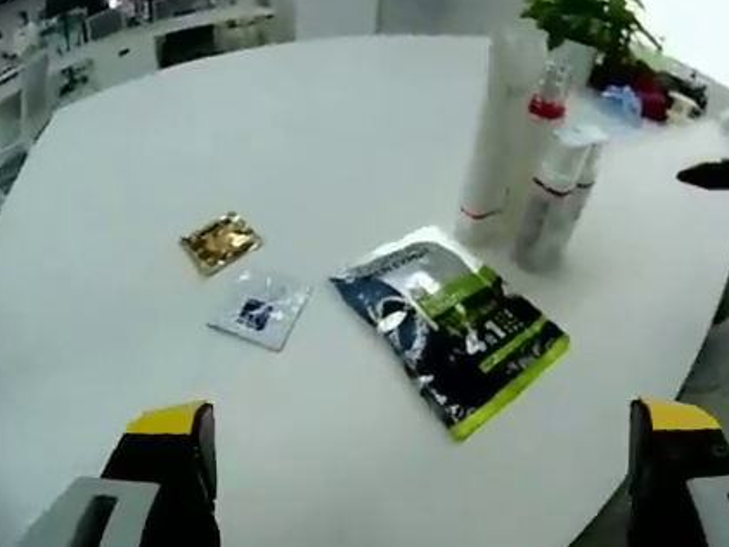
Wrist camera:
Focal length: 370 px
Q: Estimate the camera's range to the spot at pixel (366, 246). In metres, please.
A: 0.310 metres, roughly.
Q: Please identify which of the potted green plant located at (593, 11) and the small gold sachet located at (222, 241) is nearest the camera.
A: That's the small gold sachet.
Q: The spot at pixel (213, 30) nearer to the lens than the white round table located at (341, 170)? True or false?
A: false
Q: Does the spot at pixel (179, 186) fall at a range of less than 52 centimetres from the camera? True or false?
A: true
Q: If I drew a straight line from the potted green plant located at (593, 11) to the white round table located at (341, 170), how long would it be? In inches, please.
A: ~34.5 inches
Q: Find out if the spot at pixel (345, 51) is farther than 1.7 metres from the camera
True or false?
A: false
